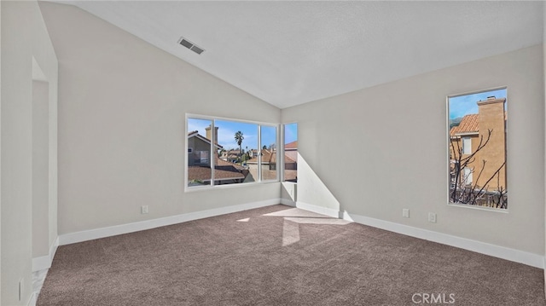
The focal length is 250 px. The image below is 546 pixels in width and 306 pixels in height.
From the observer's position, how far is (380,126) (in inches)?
161

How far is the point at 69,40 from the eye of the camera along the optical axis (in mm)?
3451

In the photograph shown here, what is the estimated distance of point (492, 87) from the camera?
9.89 feet

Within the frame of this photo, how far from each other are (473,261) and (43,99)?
5108 millimetres

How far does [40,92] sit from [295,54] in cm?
312

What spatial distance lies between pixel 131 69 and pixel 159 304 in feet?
11.3

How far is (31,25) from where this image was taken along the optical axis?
202 centimetres

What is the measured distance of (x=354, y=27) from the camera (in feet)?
9.55

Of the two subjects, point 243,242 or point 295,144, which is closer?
point 243,242

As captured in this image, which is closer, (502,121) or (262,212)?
(502,121)

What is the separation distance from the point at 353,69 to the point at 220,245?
3184mm

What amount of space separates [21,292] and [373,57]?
13.8 feet

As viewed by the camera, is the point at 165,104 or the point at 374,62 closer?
the point at 374,62

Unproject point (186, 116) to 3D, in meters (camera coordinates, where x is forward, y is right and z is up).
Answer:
(4.53, -1.56, 0.66)

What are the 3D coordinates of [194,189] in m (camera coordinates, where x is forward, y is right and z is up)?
(4.62, -1.44, -0.68)

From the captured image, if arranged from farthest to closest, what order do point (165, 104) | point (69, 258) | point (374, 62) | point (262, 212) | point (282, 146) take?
point (282, 146) > point (262, 212) > point (165, 104) > point (374, 62) > point (69, 258)

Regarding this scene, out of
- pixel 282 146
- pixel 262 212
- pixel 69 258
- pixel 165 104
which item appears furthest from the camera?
pixel 282 146

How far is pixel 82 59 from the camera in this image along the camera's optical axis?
3531 mm

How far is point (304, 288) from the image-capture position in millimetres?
2285

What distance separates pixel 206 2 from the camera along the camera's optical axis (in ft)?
9.71

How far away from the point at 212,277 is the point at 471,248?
124 inches

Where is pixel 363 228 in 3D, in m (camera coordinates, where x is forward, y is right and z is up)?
(4.05, 1.47, -1.23)

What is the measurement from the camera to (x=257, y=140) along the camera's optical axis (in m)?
5.76
